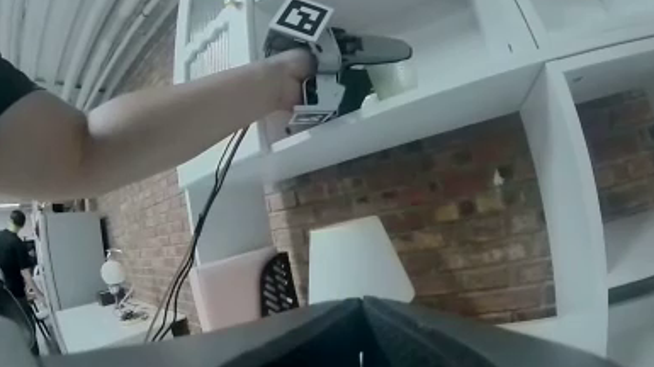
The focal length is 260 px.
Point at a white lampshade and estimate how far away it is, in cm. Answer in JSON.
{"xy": [354, 259], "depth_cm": 43.6}
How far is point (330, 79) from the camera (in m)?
0.309
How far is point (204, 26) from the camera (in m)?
0.499
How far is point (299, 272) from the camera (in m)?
0.754
